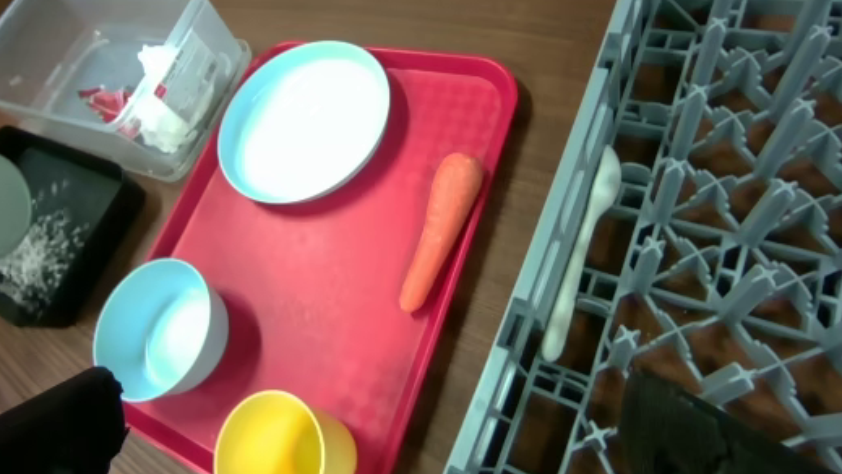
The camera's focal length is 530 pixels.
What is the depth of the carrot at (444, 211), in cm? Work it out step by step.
Physical size ≈ 12.8 cm
Opposite edges: (402, 309), (468, 156)
Size in pixels = √((468 − 402)² + (309 − 156)²) = 167 px
Depth = focal length × physical size / size in pixels = 530 × 12.8 / 167 = 40.6 cm
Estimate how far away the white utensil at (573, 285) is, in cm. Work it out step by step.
Physical size ≈ 14.9 cm
Opposite edges: (549, 361), (616, 154)
Size in pixels = √((616 − 549)² + (361 − 154)²) = 218 px
Depth = focal length × physical size / size in pixels = 530 × 14.9 / 218 = 36.2 cm
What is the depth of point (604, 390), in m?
0.336
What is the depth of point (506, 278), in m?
0.396
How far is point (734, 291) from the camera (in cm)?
30.3
